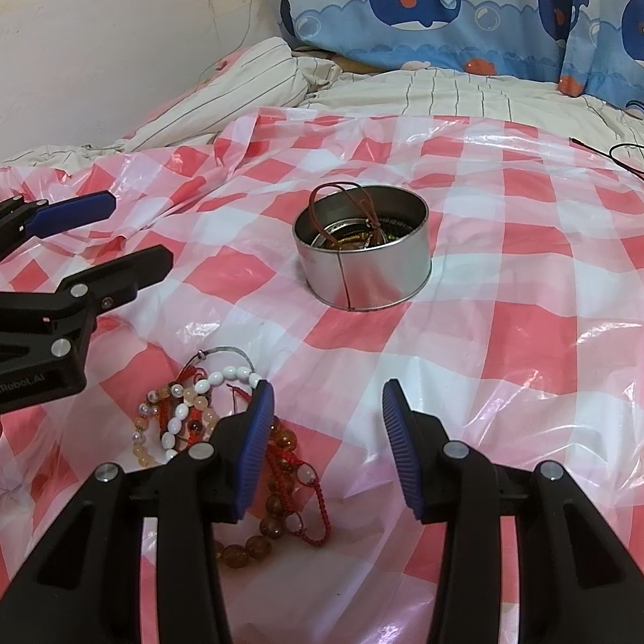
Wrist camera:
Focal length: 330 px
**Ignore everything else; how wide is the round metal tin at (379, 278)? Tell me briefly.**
Best guess: 8.8 centimeters.

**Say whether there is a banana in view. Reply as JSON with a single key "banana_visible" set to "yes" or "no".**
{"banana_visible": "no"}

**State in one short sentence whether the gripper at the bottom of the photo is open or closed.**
The gripper is open.

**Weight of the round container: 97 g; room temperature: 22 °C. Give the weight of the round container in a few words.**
97 g

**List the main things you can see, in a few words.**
Metal tin, beaded bracelets, checked plastic sheet, bedding, robot grippers

